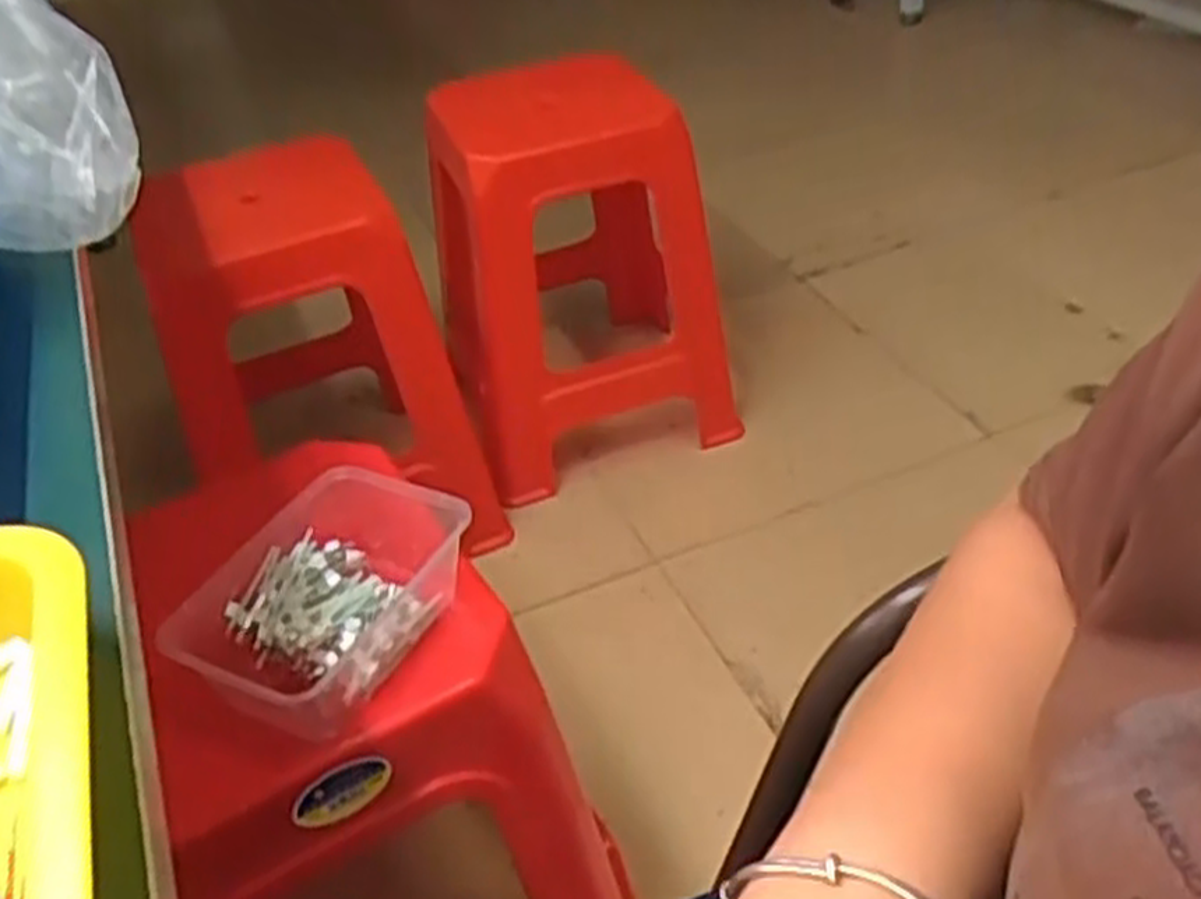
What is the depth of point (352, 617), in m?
0.64
